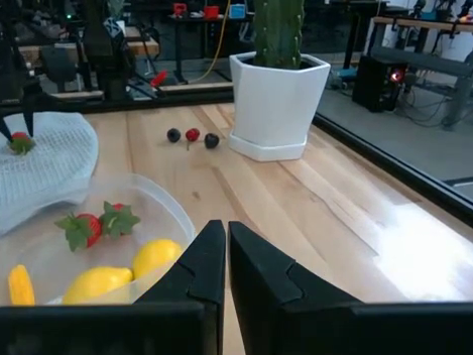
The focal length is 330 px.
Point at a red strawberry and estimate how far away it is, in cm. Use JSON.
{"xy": [81, 226], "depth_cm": 30.5}
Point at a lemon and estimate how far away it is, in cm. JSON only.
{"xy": [101, 279], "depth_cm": 22.0}
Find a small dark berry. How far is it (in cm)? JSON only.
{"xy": [211, 139], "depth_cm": 50.8}
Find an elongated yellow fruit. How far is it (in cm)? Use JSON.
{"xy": [20, 288], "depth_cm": 25.3}
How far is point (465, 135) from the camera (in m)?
2.591
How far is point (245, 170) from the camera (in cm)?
45.1
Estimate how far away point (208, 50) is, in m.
3.715
